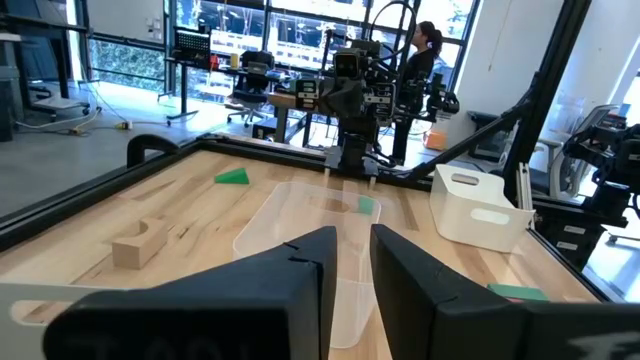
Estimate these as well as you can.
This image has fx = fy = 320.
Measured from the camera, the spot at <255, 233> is 42.1 centimeters away.
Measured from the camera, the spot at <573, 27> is 63.4 centimeters away.
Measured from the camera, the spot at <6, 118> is 261.1 centimeters away.
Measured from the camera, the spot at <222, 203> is 53.7 centimeters away.
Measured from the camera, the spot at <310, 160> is 78.0 centimeters away.
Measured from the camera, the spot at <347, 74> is 57.8 centimeters away.
